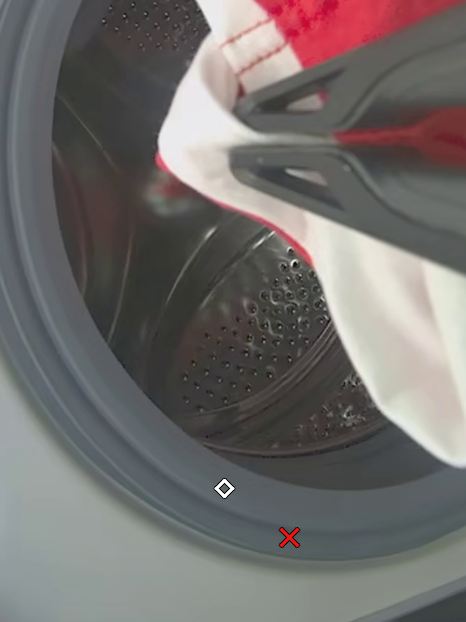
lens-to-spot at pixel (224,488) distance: 25.6 centimeters
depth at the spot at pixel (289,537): 26.9 centimeters
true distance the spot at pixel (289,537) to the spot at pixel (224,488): 3.5 centimeters
